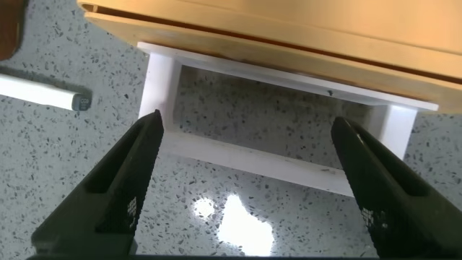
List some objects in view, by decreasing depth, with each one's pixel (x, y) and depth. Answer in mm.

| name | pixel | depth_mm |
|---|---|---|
| white marker | [12, 87] | 170 |
| white plastic frame | [392, 118] | 121 |

